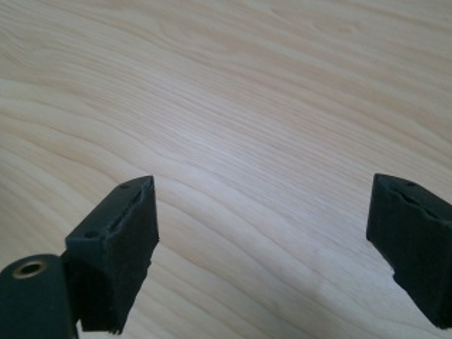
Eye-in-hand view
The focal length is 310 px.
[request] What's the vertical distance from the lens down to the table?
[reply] 14.5 centimeters.
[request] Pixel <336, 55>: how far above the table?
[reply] 0.0 centimeters.
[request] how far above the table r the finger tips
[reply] 4.6 centimeters.
